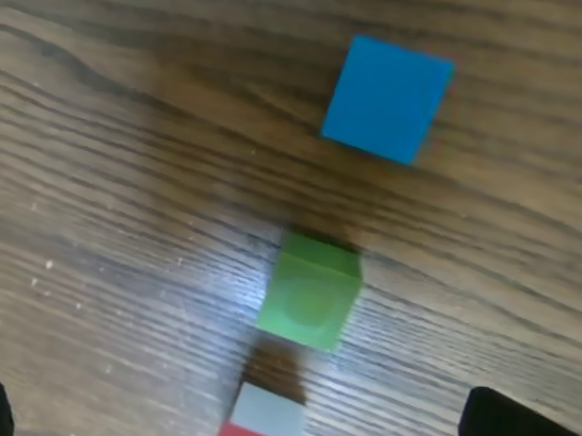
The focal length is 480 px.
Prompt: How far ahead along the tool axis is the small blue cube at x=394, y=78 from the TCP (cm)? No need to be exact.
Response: Roughly 6 cm.

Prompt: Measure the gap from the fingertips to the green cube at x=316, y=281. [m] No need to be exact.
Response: Roughly 0.05 m.

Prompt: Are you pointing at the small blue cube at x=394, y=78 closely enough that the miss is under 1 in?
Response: No.

